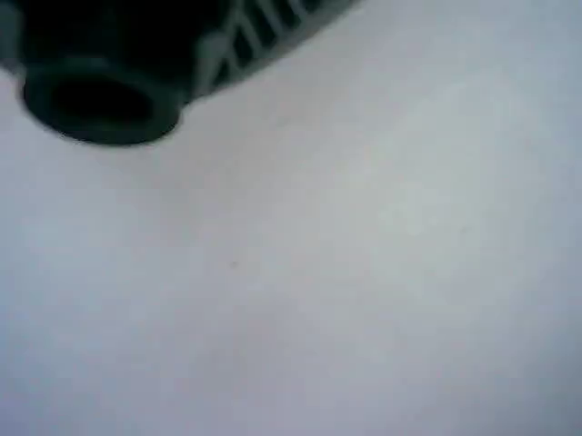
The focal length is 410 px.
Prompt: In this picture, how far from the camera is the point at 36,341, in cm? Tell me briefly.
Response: The camera is separated from the point at 36,341 by 19.4 cm.

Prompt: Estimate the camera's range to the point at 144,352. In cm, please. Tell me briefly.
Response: The point at 144,352 is at a depth of 19.7 cm.

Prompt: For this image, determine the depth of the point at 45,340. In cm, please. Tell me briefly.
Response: From where the picture was taken, the point at 45,340 is about 19.4 cm away.

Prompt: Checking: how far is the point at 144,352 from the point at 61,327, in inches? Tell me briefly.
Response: The 3D distance between the point at 144,352 and the point at 61,327 comes to 1.6 in.

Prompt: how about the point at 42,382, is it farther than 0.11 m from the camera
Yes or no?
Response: yes

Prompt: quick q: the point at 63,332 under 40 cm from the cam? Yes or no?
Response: yes

